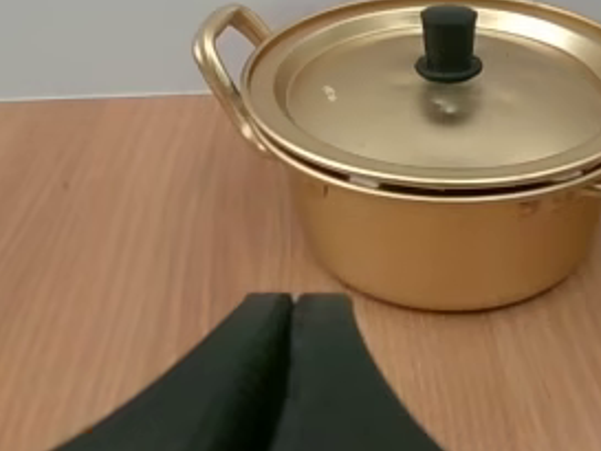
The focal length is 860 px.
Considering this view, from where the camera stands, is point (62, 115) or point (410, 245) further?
point (62, 115)

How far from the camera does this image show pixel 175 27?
48.4cm

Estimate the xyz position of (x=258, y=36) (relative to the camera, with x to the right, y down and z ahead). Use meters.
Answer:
(-0.019, -0.087, 0.389)

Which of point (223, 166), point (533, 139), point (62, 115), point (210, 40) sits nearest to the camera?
point (533, 139)

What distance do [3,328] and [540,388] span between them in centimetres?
20.5

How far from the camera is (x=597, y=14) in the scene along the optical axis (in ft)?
1.536

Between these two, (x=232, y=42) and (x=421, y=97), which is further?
(x=232, y=42)

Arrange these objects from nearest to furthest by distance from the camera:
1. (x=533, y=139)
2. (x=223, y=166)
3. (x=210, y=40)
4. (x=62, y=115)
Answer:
(x=533, y=139)
(x=210, y=40)
(x=223, y=166)
(x=62, y=115)

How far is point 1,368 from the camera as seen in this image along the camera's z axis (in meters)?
0.334

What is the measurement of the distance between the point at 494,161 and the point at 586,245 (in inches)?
2.90

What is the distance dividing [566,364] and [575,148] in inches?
3.11

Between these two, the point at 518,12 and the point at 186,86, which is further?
the point at 186,86

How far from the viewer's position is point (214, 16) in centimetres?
37.1

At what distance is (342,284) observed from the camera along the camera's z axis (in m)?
0.356

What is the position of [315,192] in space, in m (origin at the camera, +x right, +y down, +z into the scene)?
(0.006, -0.013, 0.317)

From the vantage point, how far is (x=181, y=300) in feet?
1.172

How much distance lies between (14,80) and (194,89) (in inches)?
4.07

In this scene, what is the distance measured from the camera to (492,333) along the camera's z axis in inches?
12.88

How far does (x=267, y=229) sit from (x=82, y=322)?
88 mm

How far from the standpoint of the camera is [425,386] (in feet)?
1.015

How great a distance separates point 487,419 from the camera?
0.968 feet

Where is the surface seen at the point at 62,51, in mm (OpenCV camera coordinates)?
(-135, -100, 495)
